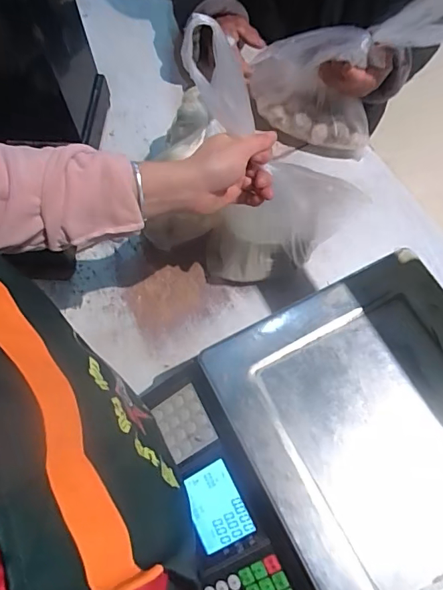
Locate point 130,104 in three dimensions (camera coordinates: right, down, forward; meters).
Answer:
(-0.168, -0.350, 0.863)

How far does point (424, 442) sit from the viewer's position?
484 millimetres

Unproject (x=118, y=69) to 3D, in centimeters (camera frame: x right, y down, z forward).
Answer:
(-19.4, -42.5, 88.7)

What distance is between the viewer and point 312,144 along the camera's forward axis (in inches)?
31.43

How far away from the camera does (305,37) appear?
0.699 m

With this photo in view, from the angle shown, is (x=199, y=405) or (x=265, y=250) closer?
(x=199, y=405)

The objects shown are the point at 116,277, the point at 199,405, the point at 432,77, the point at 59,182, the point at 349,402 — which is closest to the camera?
the point at 59,182

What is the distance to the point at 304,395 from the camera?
0.503 m

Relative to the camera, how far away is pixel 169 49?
933mm

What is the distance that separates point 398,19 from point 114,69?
0.525m

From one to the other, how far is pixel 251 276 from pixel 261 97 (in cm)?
32.3

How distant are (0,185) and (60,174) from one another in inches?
2.07

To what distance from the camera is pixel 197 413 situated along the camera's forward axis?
1.803 feet

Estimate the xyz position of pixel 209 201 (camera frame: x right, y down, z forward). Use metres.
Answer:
(-0.012, -0.097, 0.485)

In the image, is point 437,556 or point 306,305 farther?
point 306,305

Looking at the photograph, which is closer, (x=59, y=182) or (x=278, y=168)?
(x=59, y=182)

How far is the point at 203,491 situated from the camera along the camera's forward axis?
533 millimetres

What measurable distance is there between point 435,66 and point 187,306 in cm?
182.6

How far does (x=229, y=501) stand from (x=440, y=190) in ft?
6.610

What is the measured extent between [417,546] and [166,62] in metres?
0.896

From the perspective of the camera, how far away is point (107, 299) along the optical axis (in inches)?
28.31

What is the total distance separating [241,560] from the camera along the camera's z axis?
49.7 centimetres

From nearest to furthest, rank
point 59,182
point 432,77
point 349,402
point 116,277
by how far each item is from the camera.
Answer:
point 59,182 < point 349,402 < point 116,277 < point 432,77
